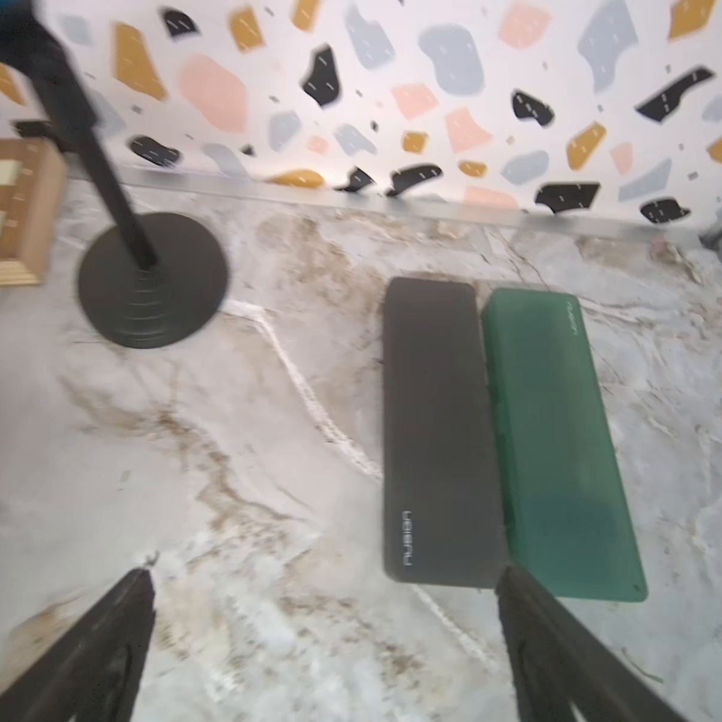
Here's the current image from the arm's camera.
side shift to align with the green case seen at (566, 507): Right: 0.143 metres.
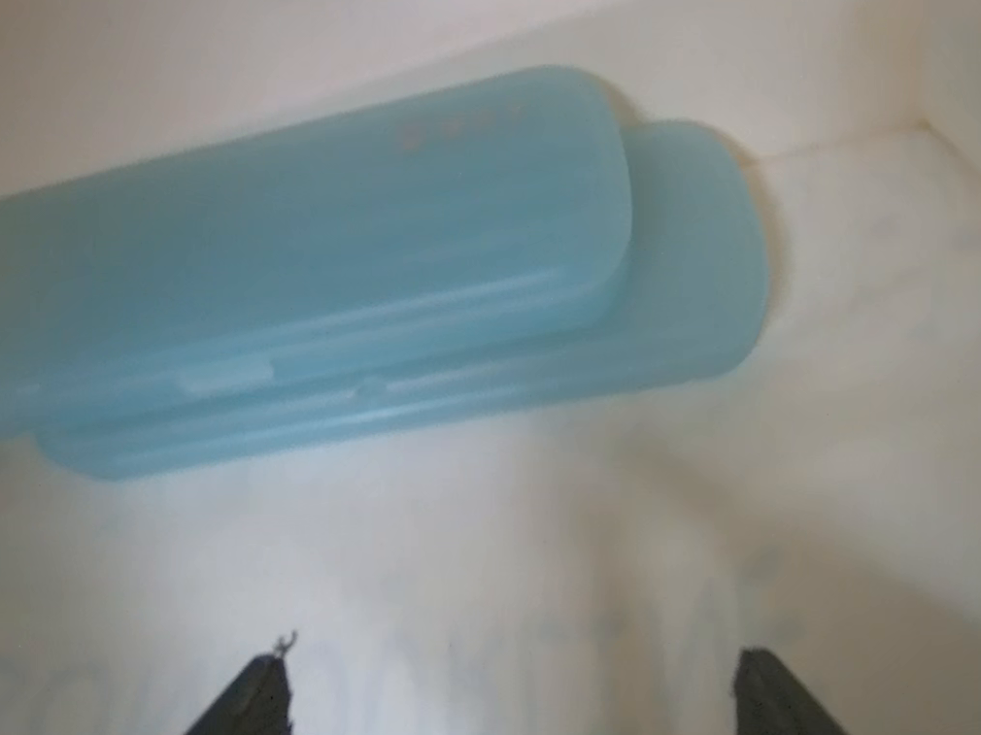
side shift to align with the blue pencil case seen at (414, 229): Left: 0.027 metres.
